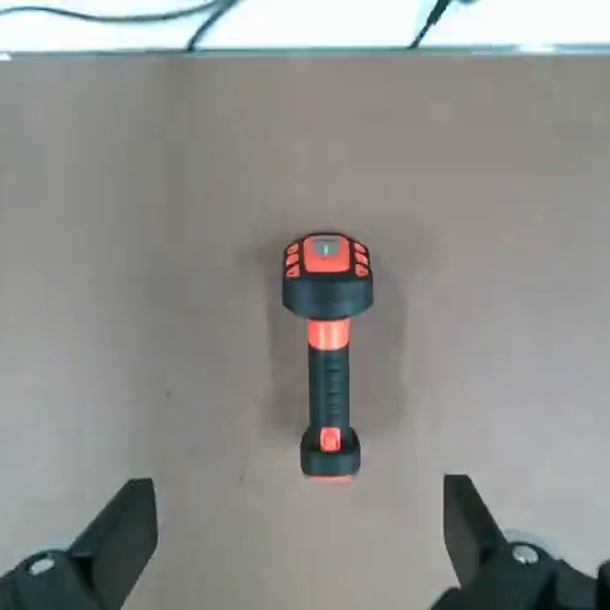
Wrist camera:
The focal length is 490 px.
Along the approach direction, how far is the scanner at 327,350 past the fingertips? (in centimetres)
22.2 centimetres.
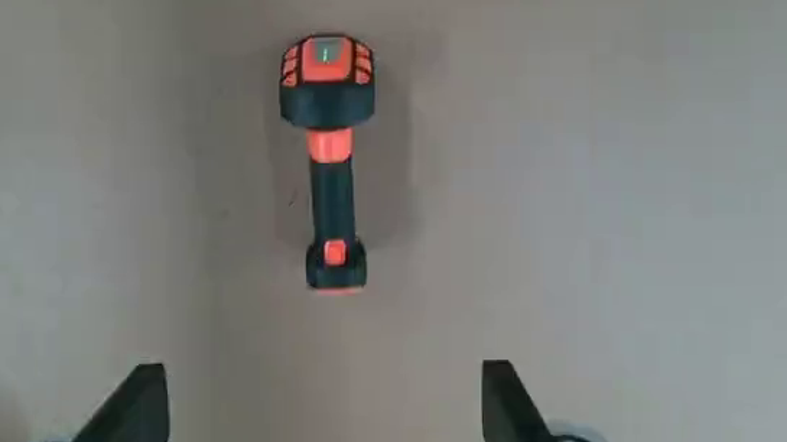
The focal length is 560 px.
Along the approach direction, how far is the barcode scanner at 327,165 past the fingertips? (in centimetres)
25.1 centimetres.
